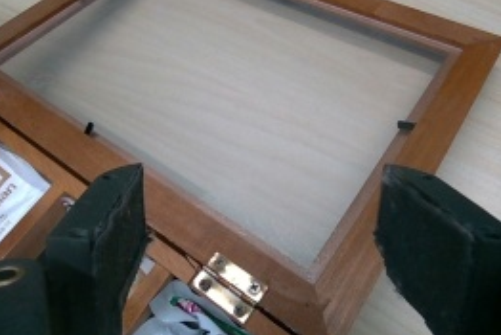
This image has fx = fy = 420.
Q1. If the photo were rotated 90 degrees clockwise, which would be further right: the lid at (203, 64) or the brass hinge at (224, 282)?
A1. the lid

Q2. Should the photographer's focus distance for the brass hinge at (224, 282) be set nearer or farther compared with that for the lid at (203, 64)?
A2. nearer

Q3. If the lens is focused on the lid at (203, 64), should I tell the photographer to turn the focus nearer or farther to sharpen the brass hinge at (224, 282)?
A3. nearer

